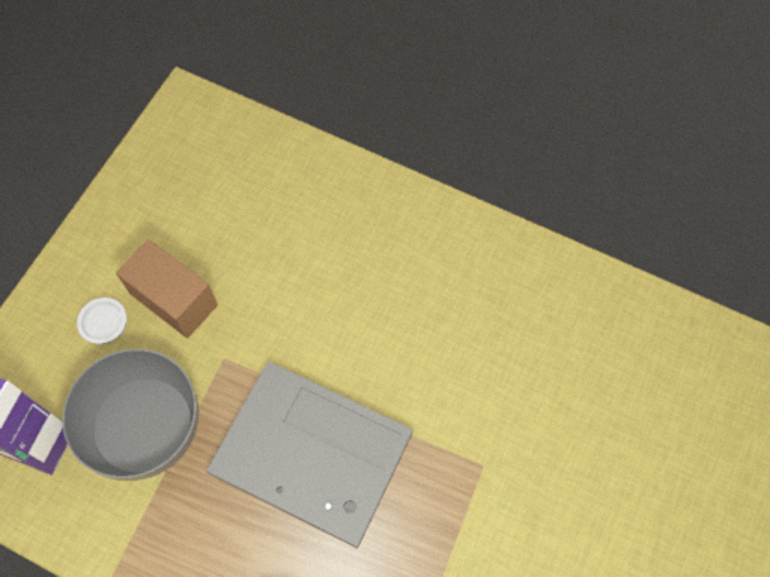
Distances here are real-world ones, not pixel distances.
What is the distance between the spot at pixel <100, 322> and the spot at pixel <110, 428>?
roughly 116 millimeters
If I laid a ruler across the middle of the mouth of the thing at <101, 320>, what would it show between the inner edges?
roughly 42 millimeters
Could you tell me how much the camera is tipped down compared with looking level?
roughly 67°
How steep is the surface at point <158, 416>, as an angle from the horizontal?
roughly 0°
